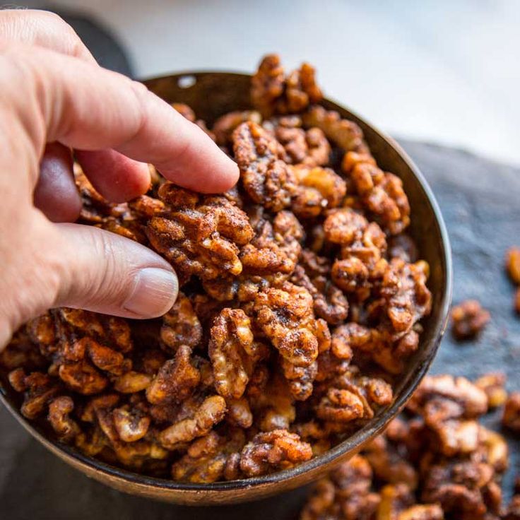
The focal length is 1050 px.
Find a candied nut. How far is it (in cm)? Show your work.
Location: (198, 233)
Endpoints: (163, 213), (241, 264)
Span in pixels = √((241 − 163)² + (264 − 213)²) = 93 px
Real span ≈ 2.6 cm
Depth = focal length × real span ÷ span in pixels = 1050 × 2.6 ÷ 93 = 29.4 cm
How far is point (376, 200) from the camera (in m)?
0.333
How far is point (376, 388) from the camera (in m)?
0.312
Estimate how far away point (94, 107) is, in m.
0.258
